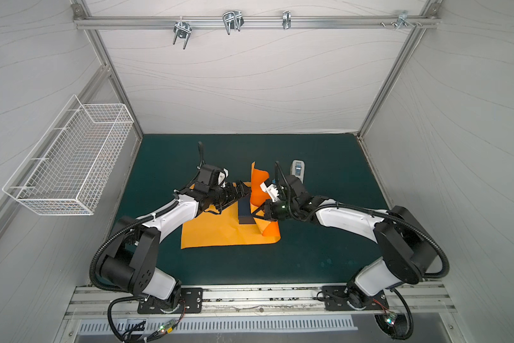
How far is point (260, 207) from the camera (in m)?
0.826
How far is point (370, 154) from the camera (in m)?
1.227
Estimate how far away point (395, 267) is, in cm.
47.5
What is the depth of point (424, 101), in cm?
86.1
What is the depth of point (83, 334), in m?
0.697
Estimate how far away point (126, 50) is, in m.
0.923
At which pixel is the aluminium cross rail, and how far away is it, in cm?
(81, 22), 79.1 cm
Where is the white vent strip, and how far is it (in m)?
(150, 326), 0.708 m
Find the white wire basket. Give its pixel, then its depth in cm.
(66, 172), 69.3 cm
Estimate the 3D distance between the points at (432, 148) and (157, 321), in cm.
108.5
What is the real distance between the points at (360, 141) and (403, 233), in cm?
83.0
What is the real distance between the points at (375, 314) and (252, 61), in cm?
98.8
